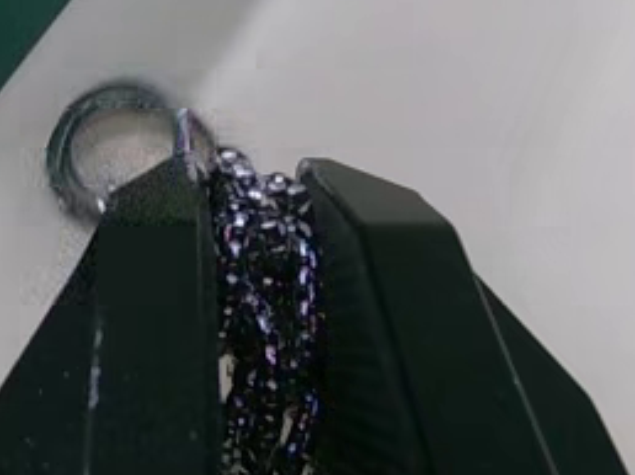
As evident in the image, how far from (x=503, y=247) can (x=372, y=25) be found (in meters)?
0.04

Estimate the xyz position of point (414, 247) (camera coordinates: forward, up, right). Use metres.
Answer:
(0.080, -0.001, 0.008)

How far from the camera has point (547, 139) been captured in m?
0.14

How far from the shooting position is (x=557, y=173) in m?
0.14

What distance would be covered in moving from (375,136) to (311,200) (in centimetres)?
4.7

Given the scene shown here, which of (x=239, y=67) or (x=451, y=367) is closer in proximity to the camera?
(x=451, y=367)

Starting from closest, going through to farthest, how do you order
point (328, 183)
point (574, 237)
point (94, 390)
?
point (94, 390) → point (328, 183) → point (574, 237)

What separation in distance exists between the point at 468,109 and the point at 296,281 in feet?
0.21

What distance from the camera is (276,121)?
136 mm

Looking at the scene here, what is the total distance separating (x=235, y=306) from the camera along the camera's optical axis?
84mm

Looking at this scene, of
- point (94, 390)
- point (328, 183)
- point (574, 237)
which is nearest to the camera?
point (94, 390)

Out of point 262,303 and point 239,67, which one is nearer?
point 262,303

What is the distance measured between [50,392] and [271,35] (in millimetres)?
87

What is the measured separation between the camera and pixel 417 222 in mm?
83

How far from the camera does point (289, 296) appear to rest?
0.09 m

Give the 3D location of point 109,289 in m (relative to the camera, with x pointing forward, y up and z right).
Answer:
(0.073, -0.004, -0.016)

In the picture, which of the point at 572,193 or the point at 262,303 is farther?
the point at 572,193

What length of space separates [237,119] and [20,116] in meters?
0.03

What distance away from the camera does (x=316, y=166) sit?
3.74 inches

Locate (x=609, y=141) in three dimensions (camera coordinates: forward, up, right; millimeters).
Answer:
(140, 14, 40)

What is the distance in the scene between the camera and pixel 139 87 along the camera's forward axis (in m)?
0.14

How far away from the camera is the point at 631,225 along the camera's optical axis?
5.30 inches
